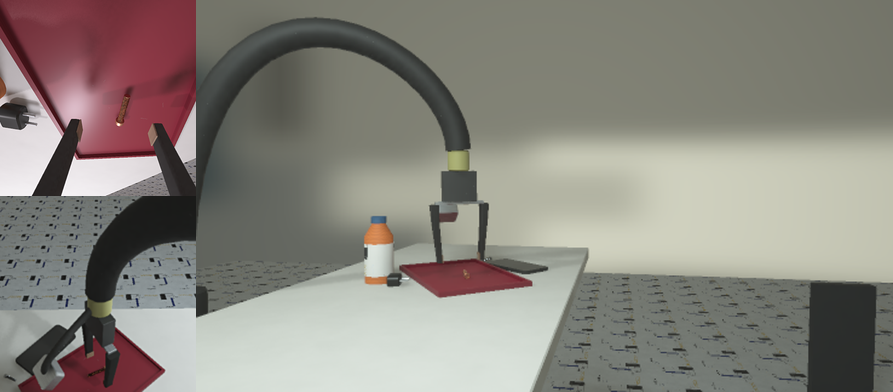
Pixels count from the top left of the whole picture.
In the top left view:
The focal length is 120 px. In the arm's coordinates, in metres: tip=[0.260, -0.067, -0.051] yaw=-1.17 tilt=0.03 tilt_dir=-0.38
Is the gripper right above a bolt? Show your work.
Bolt: pixel (123, 110)
Going straight down, the gripper lands at: (115, 105)
Error right in the picture: about 0.009 m
Error up in the picture: about 0.001 m
Picture right, in the arm's axes = (cos(yaw), sin(yaw)) = (cos(-1.17), sin(-1.17)) = (0.390, -0.921)
Picture up, in the arm's axes = (-sin(yaw), cos(yaw)) = (0.921, 0.390)
Move = error right * picture right + error up * picture up = 0.009 * (0.390, -0.921) + 0.001 * (0.921, 0.390) = (0.004, -0.008) m
Goal = tip + move = (0.260, -0.067) + (0.004, -0.008) = (0.264, -0.075) m
Distance to move = sqrt(0.004^2 + (-0.008)^2) = 0.009 m
Lined up (within 0.02 m)? 0.009 < 0.02, so yes
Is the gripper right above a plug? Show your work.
Plug: pixel (14, 116)
Going straight down, the gripper lands at: (115, 105)
Error right in the picture: about -0.122 m
Error up in the picture: about -0.008 m
Picture right, in the arm's axes = (cos(yaw), sin(yaw)) = (cos(-1.17), sin(-1.17)) = (0.390, -0.921)
Picture up, in the arm's axes = (-sin(yaw), cos(yaw)) = (0.921, 0.390)
Move = error right * picture right + error up * picture up = -0.122 * (0.390, -0.921) + (-0.008) * (0.921, 0.390) = (-0.055, 0.109) m
Goal = tip + move = (0.260, -0.067) + (-0.055, 0.109) = (0.205, 0.042) m
Distance to move = sqrt((-0.055)^2 + 0.109^2) = 0.122 m
Lined up (within 0.02 m)? 0.122 >= 0.02, so no
